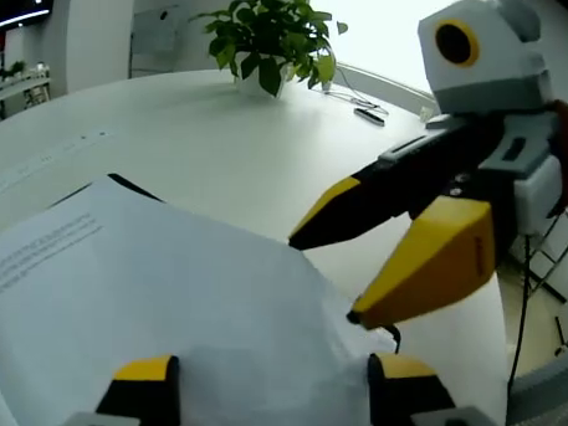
Which is farther away in this picture, the spot at pixel [226, 339] or the spot at pixel [371, 276]?
=> Looks like the spot at pixel [371, 276].
How far away does the spot at pixel [108, 241] sit from the point where this was shot?
=> It's 16.2 cm away.
Who's closer to the camera, the spot at pixel [462, 381] or the spot at pixel [317, 129]?
=> The nearer one is the spot at pixel [462, 381].
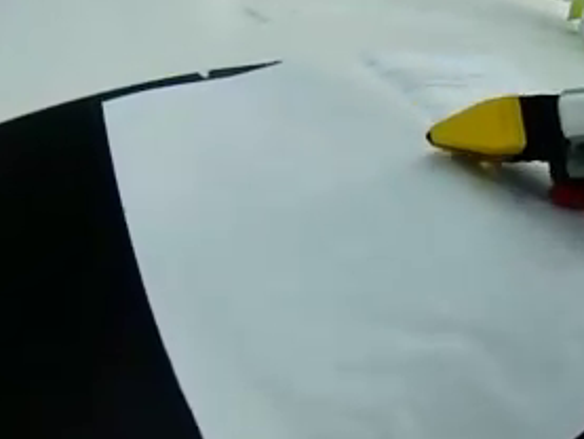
Which is farther away in this picture, the spot at pixel [43, 91] or the spot at pixel [494, 5]?
=> Looks like the spot at pixel [494, 5].
How far away does the spot at pixel [477, 262] sit from the point where this was shot?
=> It's 18.0 cm away.
Who's closer to the camera, the spot at pixel [275, 222] or the spot at pixel [540, 402]?
=> The nearer one is the spot at pixel [540, 402].
